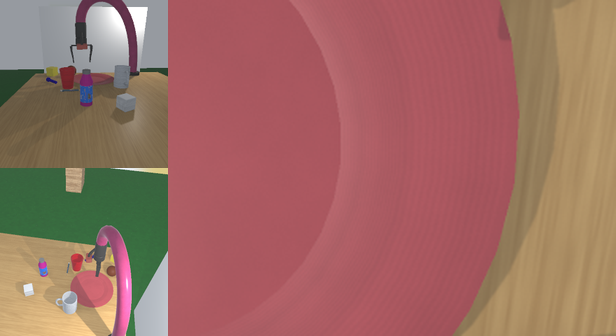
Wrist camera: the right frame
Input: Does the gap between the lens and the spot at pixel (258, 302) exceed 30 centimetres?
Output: nope
